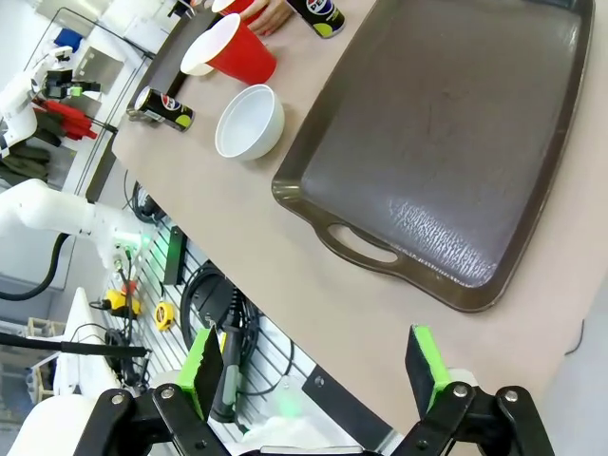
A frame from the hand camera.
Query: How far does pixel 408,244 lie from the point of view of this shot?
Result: I'd say 31.7 cm.
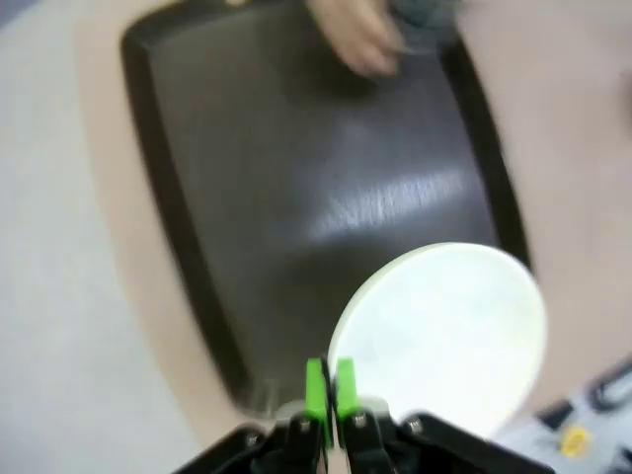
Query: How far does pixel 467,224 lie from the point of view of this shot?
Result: I'd say 29.5 cm.
